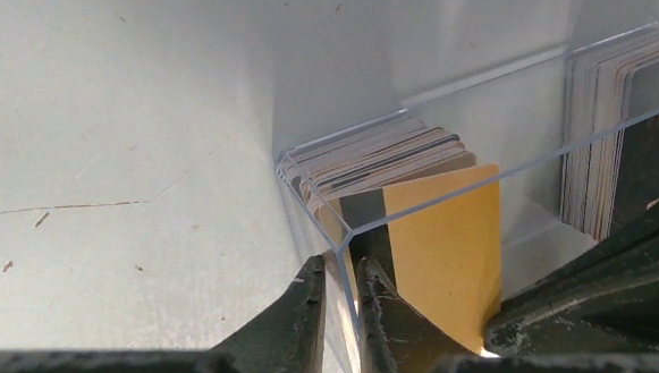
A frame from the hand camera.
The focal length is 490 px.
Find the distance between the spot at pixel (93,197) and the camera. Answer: About 0.160 meters.
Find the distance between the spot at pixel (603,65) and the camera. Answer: About 0.199 meters.
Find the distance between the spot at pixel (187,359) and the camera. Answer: About 0.034 meters.
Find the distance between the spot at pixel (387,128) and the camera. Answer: About 0.180 meters.
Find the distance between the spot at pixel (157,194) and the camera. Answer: About 0.168 meters.
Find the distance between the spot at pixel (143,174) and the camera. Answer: About 0.163 meters.
